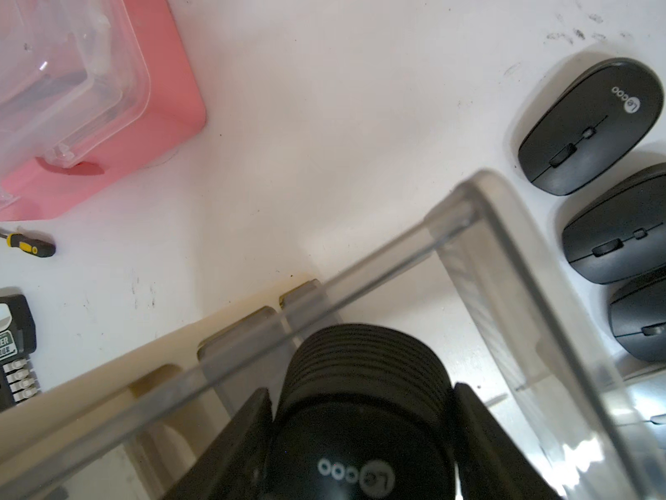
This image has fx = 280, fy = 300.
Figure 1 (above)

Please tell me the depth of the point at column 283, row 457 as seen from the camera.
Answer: 76 millimetres.
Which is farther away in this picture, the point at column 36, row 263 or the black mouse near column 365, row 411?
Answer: The point at column 36, row 263.
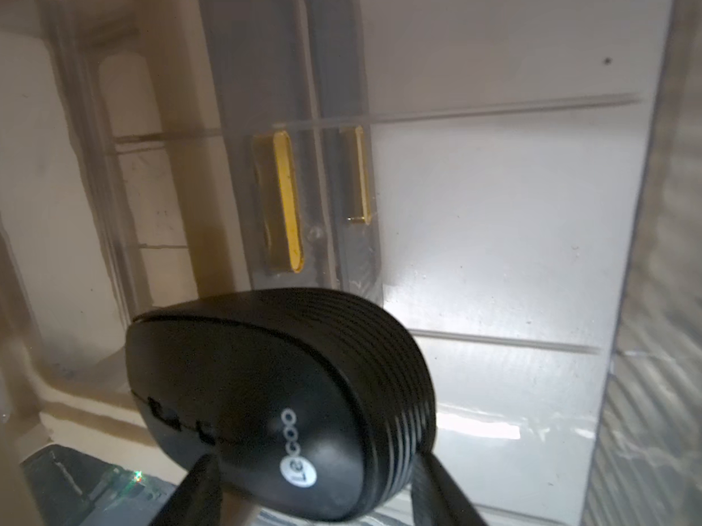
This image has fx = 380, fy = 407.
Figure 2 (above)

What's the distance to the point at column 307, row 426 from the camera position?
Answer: 103 millimetres.
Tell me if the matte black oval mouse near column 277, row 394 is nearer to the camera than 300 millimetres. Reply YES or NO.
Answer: YES.
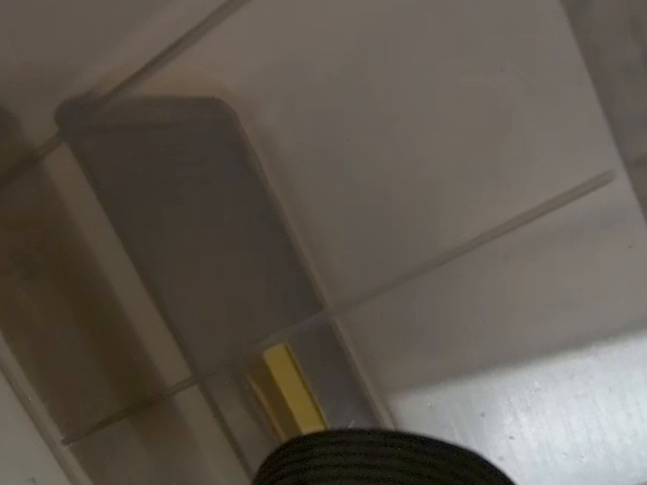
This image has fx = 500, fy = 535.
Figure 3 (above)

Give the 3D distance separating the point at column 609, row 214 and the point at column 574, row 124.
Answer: 28 millimetres.
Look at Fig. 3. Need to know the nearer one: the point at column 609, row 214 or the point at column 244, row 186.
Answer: The point at column 609, row 214.
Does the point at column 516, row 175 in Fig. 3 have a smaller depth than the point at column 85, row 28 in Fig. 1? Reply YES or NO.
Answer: YES.
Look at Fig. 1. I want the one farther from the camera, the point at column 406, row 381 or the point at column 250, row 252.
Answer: The point at column 250, row 252.
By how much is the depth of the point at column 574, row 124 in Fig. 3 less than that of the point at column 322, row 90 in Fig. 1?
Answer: 107 millimetres.
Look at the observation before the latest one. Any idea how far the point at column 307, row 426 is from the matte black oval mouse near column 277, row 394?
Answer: 12 millimetres.
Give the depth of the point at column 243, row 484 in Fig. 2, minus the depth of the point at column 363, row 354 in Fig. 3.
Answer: -78 millimetres.
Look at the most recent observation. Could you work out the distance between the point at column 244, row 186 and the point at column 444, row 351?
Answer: 96 millimetres.
